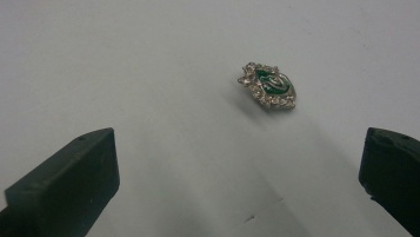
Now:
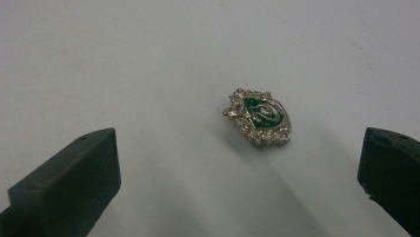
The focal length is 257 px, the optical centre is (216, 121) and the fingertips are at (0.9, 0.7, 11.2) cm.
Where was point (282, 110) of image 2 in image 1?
[288, 82]
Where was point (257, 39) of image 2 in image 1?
[265, 23]
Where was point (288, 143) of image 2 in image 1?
[294, 109]
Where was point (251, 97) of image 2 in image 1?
[262, 69]
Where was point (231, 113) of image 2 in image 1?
[244, 81]
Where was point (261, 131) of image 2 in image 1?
[271, 97]
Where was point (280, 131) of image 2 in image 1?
[287, 98]
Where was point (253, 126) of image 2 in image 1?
[264, 92]
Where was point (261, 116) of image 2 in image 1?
[271, 84]
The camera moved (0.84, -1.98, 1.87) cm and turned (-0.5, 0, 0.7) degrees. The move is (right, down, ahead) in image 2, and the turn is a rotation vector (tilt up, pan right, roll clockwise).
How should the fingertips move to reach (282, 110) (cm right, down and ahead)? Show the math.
Same point in image 1: (288, 82)
Lens distortion: small
Without the rotation = (288, 82) rotated by (0.5, 0, -0.7) degrees = (288, 79)
Shift in y = 79 − 110 = -31 px
Pixels from centre = 79 − 121 = -42 px
Depth = (focal length × move down − pixels from centre × move ahead) / shift = (257 × (-1.98) − (-42) × 1.87) / (-31) = (-508.86 − (-78.54)) / (-31) = -430.32 / (-31) = 13.9 cm
Right of the camera = (x − centre x) × depth / focal length = (282 − 216) × 13.9 / 257 = 3.6 cm
Down from the camera = (y − centre y) × depth / focal length = (110 − 121) × 13.9 / 257 = -0.6 cm
From the fingertips = (right, down, depth) − fingertips = (3.6, -0.6, 13.9) − (0.9, 0.7, 11.2) = (2.7, -1.3, 2.7) cm
Would the fingertips close on that exact spot? no
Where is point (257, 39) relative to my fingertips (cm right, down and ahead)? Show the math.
Same point in image 1: (265, 23)
Lens distortion: small
Without the rotation = (265, 23) rotated by (0.5, 0, -0.7) degrees = (264, 20)
Shift in y = 20 − 39 = -19 px
Pixels from centre = 20 − 121 = -101 px
Depth = (focal length × move down − pixels from centre × move ahead) / shift = (257 × (-1.98) − (-101) × 1.87) / (-19) = (-508.86 − (-188.87)) / (-19) = -319.99 / (-19) = 16.8 cm
Right of the camera = (x − centre x) × depth / focal length = (257 − 216) × 16.8 / 257 = 2.7 cm
Down from the camera = (y − centre y) × depth / focal length = (39 − 121) × 16.8 / 257 = -5.4 cm
From the fingertips = (right, down, depth) − fingertips = (2.7, -5.4, 16.8) − (0.9, 0.7, 11.2) = (1.8, -6.1, 5.6) cm
Would the fingertips close on that exact spot? no
